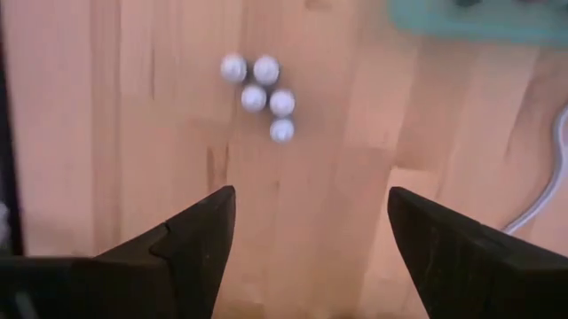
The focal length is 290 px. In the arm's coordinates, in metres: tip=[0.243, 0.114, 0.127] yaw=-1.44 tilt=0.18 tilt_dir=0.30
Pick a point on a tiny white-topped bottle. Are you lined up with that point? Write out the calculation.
Tiny white-topped bottle: pixel (233, 65)
Going straight down, the gripper lands at: (301, 152)
Offset right in the picture: about -0.047 m
Offset up in the picture: about 0.065 m
Picture right, in the arm's axes = (cos(yaw), sin(yaw)) = (cos(-1.44), sin(-1.44)) = (0.130, -0.991)
Picture up, in the arm's axes = (-sin(yaw), cos(yaw)) = (0.991, 0.130)
Move = offset right * picture right + offset up * picture up = -0.047 * (0.130, -0.991) + 0.065 * (0.991, 0.130) = (0.058, 0.055) m
Target = tip + move = (0.243, 0.114) + (0.058, 0.055) = (0.301, 0.169) m
Length of the move = sqrt(0.058^2 + 0.055^2) = 0.080 m
Lined up (within 0.02 m)? 0.080 >= 0.02, so no
